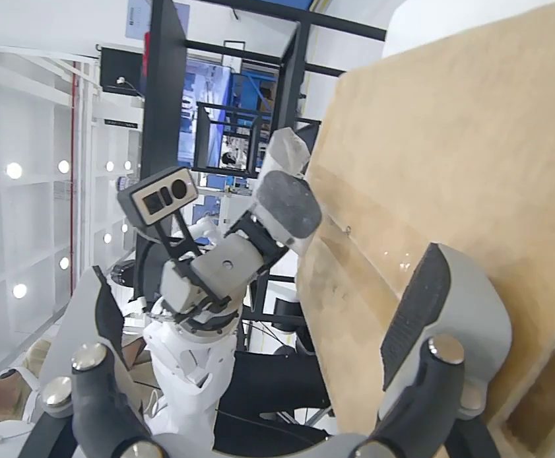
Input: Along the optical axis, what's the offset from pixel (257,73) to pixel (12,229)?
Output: 152cm
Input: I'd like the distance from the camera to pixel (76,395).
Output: 7cm
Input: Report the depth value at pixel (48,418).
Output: 7cm
